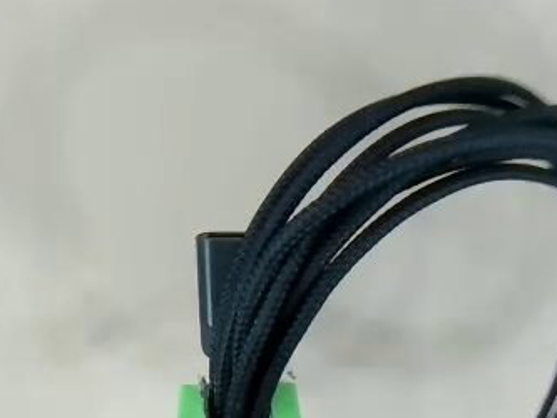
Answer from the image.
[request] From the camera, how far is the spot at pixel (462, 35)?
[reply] It's roughly 9.0 inches from the lens.
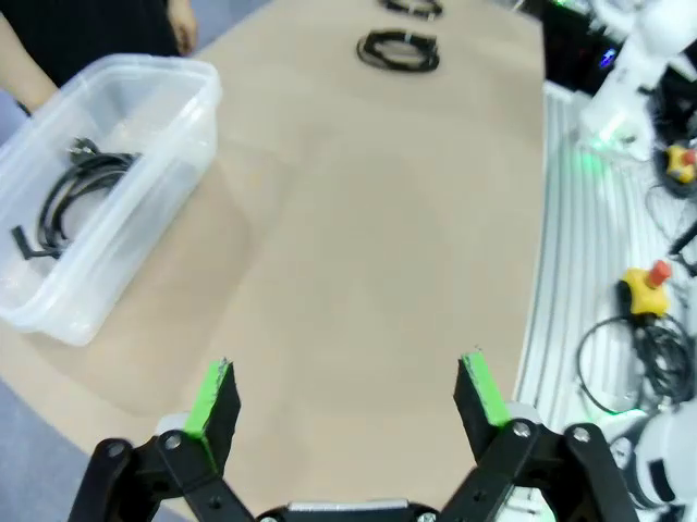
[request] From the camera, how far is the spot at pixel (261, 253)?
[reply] It's roughly 15.5 inches from the lens.
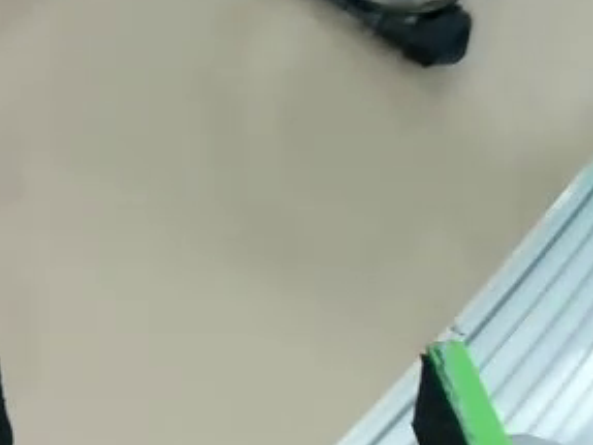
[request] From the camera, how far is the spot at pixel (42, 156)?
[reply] It's roughly 13.9 inches from the lens.
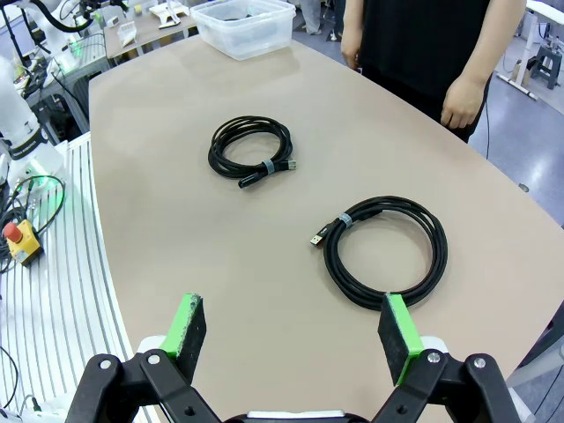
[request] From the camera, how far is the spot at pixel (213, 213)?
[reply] It's roughly 17.3 inches from the lens.
